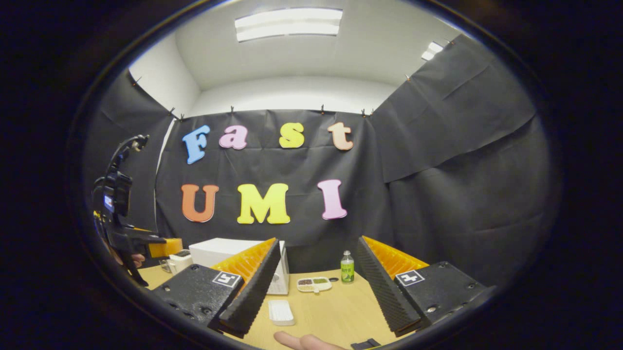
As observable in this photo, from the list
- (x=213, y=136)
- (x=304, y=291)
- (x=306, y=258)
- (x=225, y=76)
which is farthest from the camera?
(x=225, y=76)

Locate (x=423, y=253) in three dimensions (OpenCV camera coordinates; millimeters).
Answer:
(628, 492, 614)

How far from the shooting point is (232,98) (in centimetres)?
158.7

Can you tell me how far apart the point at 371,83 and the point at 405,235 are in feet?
8.038

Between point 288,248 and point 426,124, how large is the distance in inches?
47.97

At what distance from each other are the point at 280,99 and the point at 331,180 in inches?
52.05

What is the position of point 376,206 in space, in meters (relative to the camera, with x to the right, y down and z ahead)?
(0.450, 0.230, 1.016)

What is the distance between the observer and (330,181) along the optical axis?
3.524 feet

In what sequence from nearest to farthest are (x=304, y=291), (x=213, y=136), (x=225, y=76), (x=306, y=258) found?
(x=304, y=291) < (x=306, y=258) < (x=213, y=136) < (x=225, y=76)

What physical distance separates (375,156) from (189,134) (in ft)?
5.165

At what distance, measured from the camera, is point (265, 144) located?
1.113m

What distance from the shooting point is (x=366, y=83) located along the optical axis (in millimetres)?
1921

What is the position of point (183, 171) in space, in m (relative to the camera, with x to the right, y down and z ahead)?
(-0.967, -0.054, 0.852)

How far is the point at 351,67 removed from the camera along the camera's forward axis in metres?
1.712

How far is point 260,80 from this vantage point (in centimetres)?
174.7

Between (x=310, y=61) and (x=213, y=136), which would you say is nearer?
(x=213, y=136)

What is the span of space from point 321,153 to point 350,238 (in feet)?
2.369

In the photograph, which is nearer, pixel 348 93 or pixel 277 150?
pixel 277 150

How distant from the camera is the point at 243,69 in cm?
154.7

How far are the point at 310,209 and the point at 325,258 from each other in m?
0.405

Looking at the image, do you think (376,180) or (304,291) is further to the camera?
(376,180)

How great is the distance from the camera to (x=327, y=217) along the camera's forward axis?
39.24 inches

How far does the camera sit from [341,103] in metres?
1.703
